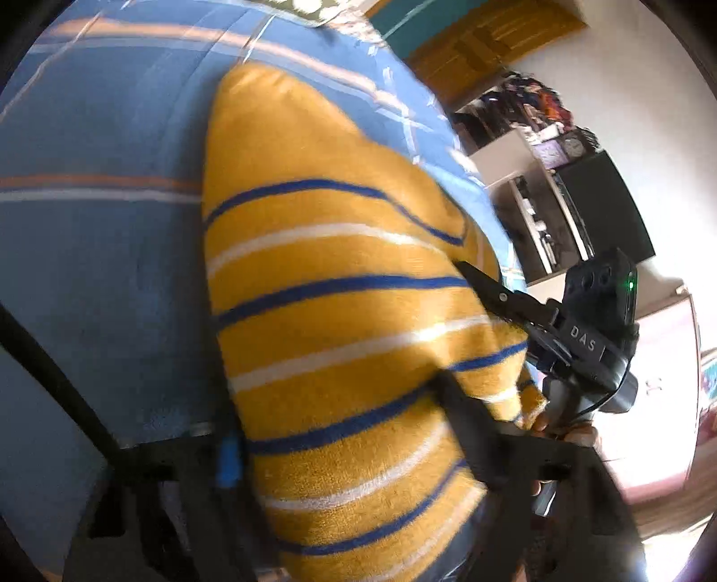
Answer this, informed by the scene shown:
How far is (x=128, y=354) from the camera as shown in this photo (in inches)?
3.09

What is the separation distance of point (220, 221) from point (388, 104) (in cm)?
29.8

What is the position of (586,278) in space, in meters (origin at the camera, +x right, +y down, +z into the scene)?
(0.208, -0.020, 0.184)

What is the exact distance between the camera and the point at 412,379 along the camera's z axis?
3.52 inches

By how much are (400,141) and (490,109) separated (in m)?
1.963

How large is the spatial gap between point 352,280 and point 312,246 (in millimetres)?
17

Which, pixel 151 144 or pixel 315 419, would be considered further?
pixel 151 144

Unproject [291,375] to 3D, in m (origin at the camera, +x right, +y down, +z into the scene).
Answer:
(-0.019, 0.022, 0.078)

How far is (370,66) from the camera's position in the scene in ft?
0.980

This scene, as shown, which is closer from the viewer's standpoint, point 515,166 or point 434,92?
point 515,166

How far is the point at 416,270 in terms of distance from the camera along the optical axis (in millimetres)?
106

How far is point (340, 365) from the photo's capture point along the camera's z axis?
8.1cm

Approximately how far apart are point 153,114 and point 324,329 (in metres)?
0.165

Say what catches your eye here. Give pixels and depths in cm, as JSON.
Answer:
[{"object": "mustard garment", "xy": [350, 314], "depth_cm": 8.5}]

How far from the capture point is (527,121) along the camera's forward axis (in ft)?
4.277

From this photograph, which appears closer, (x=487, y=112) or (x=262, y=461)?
(x=262, y=461)

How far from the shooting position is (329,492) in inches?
2.64

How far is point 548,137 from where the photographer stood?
4.231ft
